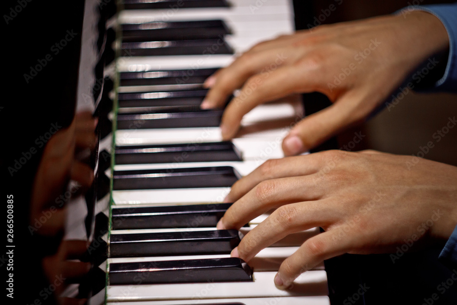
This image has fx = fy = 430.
* **the black piano key at (x=180, y=271) depth value:** 29 centimetres
* **the surface at (x=420, y=201) depth (from camera):** 30 centimetres
* **straight-line distance the black piano key at (x=180, y=271) to the white piano key at (x=221, y=288):** 3 centimetres
